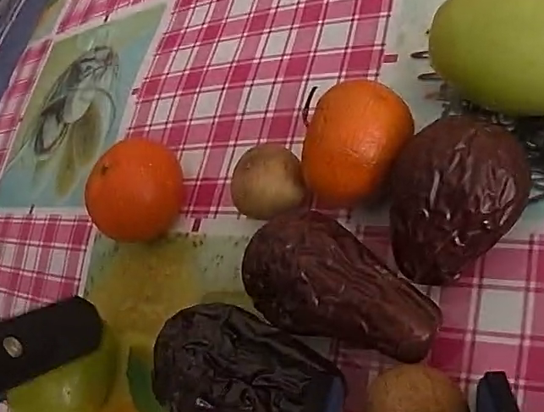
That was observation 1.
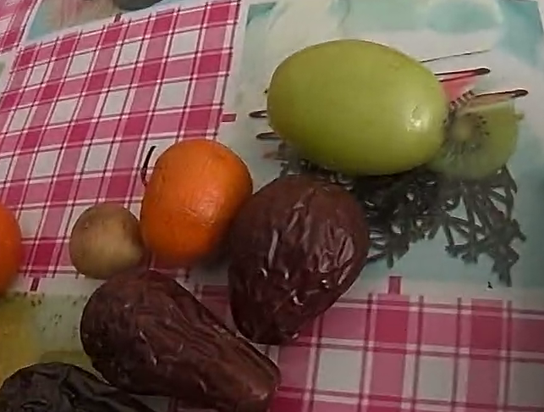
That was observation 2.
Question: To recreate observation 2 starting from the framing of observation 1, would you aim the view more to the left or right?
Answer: right

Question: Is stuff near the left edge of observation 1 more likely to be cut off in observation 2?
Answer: yes

